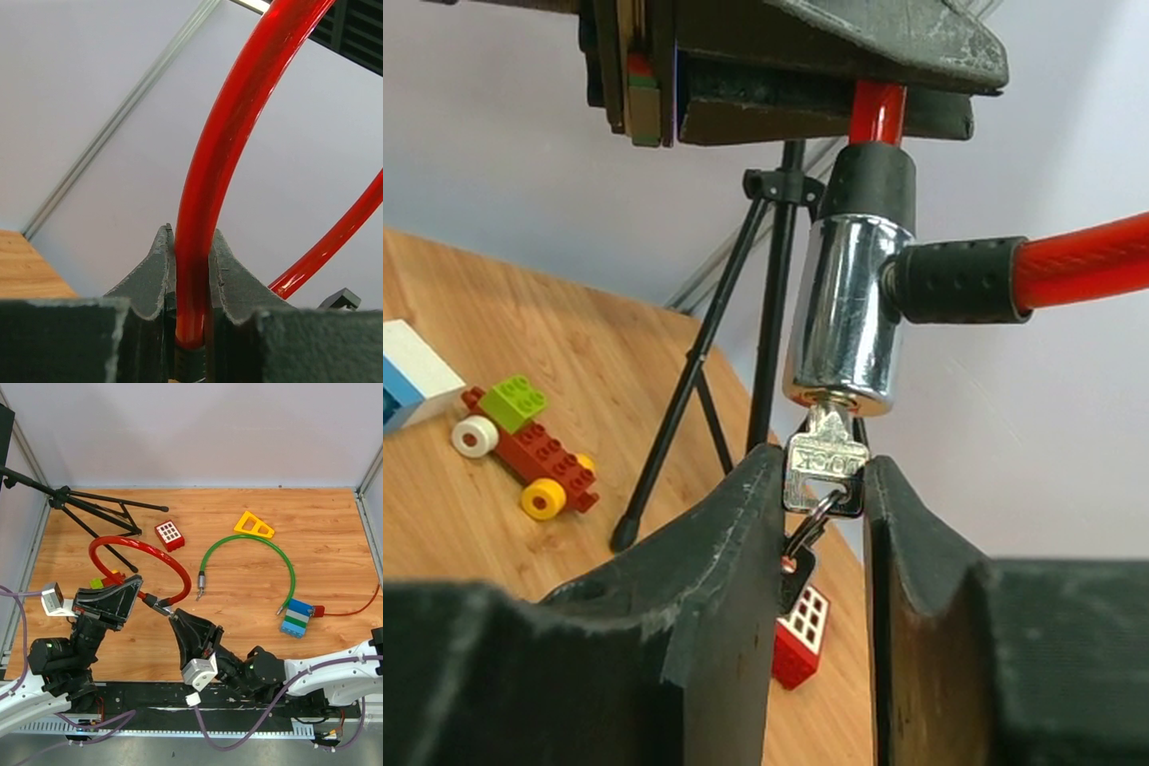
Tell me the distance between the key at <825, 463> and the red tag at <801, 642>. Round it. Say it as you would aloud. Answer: forty-seven centimetres
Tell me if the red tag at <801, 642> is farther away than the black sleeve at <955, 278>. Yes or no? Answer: yes
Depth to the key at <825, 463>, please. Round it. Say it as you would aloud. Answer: thirteen centimetres
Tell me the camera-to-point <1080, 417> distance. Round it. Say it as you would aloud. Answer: seventy-two centimetres
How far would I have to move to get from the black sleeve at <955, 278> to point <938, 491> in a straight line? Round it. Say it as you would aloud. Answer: seventy centimetres
